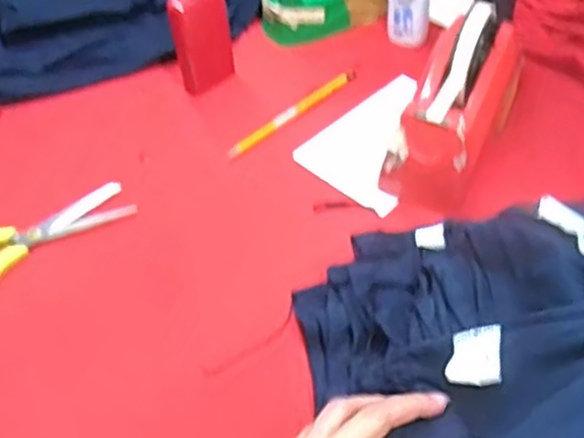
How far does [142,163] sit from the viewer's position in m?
0.689

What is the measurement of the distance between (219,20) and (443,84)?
237 millimetres

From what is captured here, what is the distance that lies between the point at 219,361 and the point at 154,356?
0.050 metres

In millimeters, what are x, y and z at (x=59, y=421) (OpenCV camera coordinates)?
(-163, 143, 522)

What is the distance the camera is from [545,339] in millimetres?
396

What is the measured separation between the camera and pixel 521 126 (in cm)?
70.2

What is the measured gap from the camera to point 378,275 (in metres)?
0.524

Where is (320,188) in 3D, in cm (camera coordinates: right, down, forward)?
(2.6, -2.7, 65.0)

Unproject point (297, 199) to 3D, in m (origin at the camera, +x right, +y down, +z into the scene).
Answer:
(0.005, -0.017, 0.641)

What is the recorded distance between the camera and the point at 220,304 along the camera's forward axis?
1.864ft

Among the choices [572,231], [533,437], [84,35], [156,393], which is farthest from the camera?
[84,35]

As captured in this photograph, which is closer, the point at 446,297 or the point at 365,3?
the point at 446,297

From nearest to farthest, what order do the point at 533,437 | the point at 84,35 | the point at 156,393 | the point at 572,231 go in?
the point at 533,437
the point at 572,231
the point at 156,393
the point at 84,35

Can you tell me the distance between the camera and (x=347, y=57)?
79.1 cm

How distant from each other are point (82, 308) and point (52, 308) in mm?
23

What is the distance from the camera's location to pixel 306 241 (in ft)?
1.989

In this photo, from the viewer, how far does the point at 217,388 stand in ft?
1.722

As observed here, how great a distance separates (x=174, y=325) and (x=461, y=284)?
227mm

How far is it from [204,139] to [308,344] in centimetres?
26.3

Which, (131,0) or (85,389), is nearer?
(85,389)

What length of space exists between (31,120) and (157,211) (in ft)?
0.656

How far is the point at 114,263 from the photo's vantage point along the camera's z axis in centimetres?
60.2

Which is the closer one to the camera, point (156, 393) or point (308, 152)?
point (156, 393)
